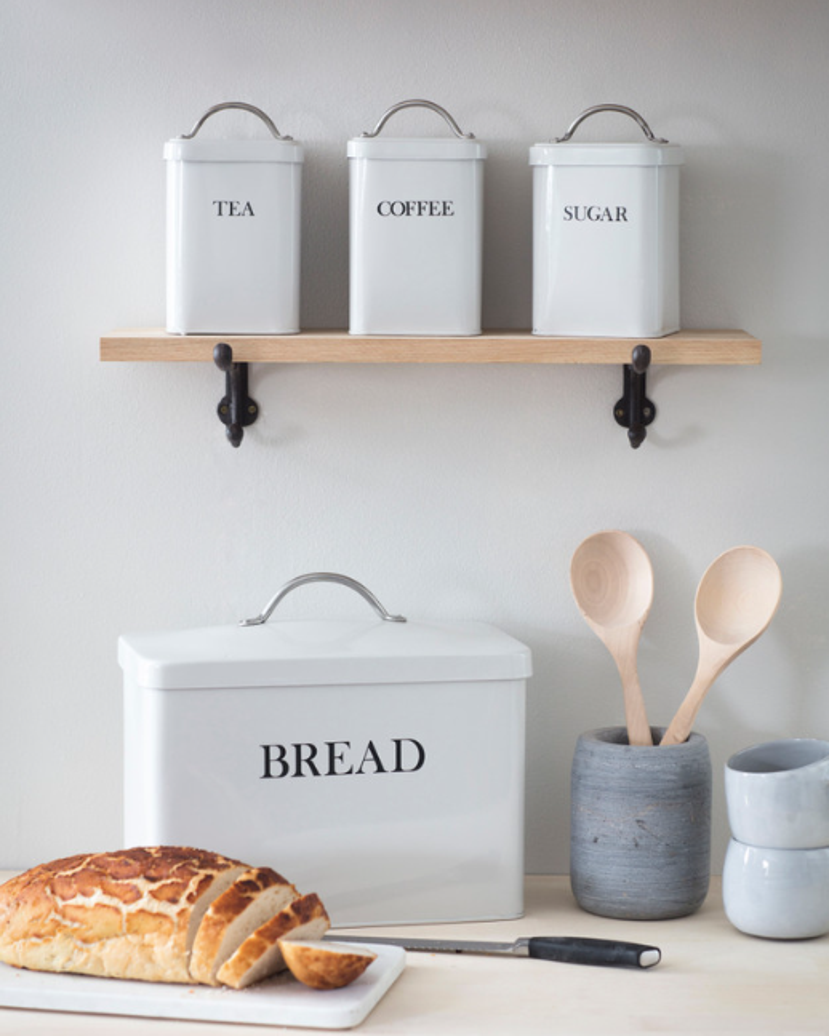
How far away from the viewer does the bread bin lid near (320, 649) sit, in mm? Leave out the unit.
1668

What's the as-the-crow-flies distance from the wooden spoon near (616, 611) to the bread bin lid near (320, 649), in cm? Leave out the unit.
28.3

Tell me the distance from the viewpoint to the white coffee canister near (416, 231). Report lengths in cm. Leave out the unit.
168.1

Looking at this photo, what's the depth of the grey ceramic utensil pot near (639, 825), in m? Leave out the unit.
1.682

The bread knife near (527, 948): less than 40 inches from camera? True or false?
false

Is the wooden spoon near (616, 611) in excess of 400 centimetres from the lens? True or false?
false

